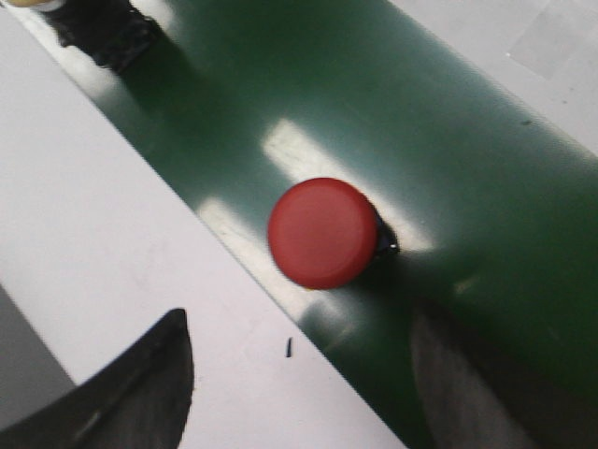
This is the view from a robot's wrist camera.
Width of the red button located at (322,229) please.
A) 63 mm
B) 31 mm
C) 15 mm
B
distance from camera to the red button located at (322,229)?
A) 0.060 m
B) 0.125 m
B
